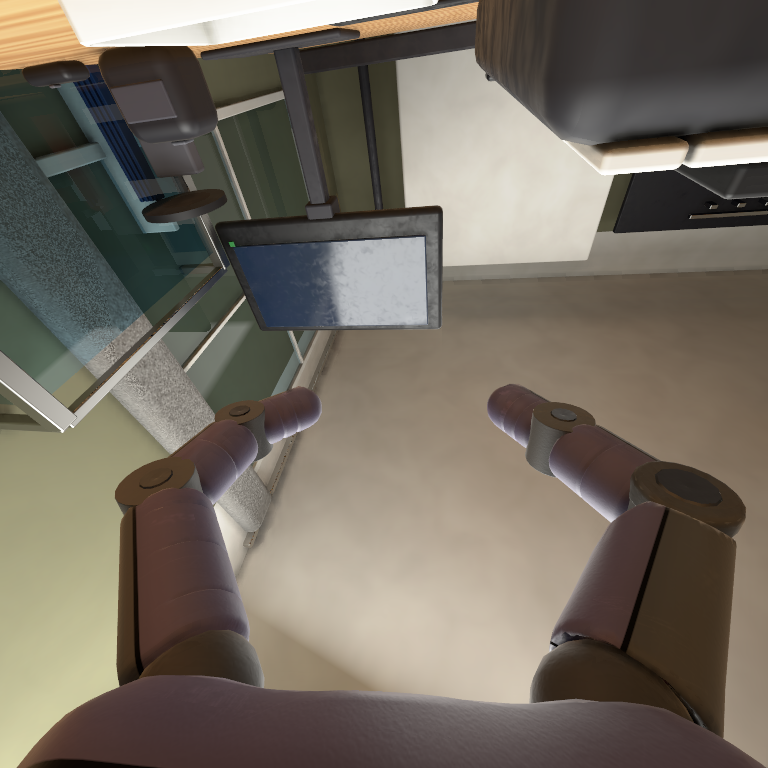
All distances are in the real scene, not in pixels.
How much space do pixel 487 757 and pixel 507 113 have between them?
281.0 centimetres

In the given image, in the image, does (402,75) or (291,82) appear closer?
(291,82)

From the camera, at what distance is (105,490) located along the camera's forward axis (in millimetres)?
1052

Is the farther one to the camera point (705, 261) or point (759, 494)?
point (705, 261)

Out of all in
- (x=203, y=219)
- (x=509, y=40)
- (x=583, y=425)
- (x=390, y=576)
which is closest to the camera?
(x=583, y=425)

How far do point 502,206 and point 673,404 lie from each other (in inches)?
69.74

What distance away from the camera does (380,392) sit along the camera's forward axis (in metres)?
2.558

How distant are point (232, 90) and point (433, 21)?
1.040 metres

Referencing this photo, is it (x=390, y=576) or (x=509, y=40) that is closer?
(x=509, y=40)

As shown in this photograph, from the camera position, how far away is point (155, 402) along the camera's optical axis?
1.145 meters

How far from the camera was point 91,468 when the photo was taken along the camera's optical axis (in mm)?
1009

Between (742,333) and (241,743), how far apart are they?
375.0cm

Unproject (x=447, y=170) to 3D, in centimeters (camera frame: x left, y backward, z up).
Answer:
(-44.5, -237.5, 149.7)

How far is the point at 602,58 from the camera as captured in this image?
0.119 meters

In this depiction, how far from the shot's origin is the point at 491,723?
36 mm

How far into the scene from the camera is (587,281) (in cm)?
332.4

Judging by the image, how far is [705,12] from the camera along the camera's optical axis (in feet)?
0.350

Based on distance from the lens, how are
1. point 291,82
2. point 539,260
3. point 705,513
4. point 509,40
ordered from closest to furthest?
point 705,513
point 509,40
point 291,82
point 539,260

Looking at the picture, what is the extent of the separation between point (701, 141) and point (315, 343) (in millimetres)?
2678

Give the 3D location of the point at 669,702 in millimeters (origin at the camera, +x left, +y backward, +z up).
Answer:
(-36, -43, -40)

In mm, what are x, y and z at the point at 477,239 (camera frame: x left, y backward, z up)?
(-738, -2675, 1141)

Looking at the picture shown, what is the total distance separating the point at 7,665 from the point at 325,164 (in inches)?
129.15

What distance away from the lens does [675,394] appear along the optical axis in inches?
87.98
